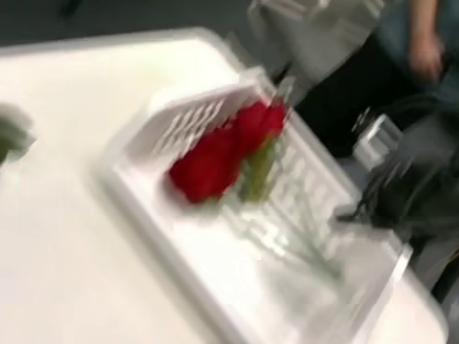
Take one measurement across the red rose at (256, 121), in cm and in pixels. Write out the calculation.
Actual size ≈ 5.5 cm
Endpoints: (246, 107), (268, 138)
Apparent size = √((268 − 246)² + (138 − 107)²) = 38 px
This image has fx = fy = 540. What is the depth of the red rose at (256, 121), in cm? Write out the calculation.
Distance = focal length × actual size / apparent size = 540 × 5.5 / 38 = 78.2 cm
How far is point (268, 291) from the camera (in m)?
0.721
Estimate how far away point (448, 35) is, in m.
1.652
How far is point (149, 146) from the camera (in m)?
0.687
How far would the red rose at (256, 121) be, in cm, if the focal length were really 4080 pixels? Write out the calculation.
Distance = focal length × actual size / apparent size = 4080 × 5.5 / 38 = 590.5 cm
